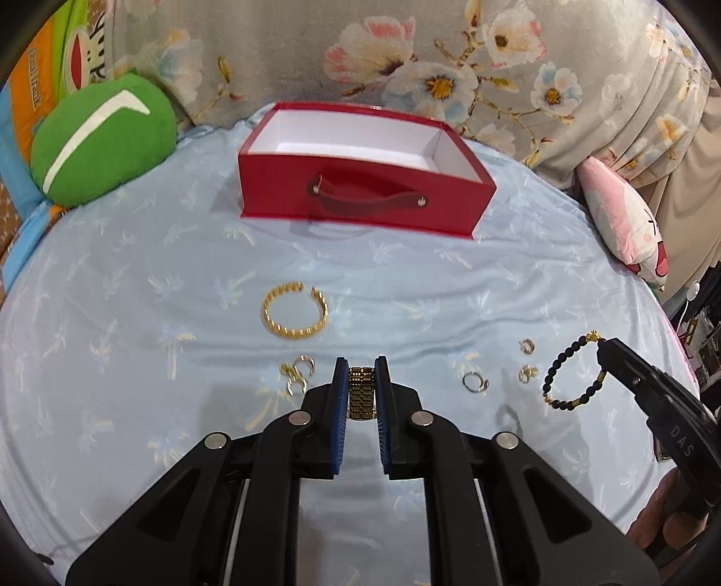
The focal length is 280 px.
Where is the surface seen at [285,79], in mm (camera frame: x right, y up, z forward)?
(-162, 459, 452)

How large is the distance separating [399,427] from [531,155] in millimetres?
813

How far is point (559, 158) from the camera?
1.847 ft

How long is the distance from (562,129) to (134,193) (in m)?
0.99

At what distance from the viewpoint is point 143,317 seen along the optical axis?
0.21 meters

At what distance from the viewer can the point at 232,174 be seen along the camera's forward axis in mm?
392

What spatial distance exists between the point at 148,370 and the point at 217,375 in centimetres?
6.8

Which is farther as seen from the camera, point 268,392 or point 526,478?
point 268,392

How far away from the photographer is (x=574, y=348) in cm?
15.8

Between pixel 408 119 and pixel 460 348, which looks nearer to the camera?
pixel 460 348

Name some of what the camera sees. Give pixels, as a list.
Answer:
- gold twisted bangle [295,313]
- gold link bracelet [362,393]
- green cushion [101,139]
- pink pillow [626,221]
- open red box [360,198]

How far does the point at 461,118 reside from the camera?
561 millimetres

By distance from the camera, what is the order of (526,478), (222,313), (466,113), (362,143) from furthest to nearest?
(466,113)
(362,143)
(222,313)
(526,478)

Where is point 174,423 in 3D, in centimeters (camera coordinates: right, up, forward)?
(-14.0, -9.9, 15.8)

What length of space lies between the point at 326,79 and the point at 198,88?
29.0cm

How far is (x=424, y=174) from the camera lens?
29.5 centimetres

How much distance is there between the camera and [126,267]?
0.791 ft

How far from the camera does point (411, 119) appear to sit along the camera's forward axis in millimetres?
449
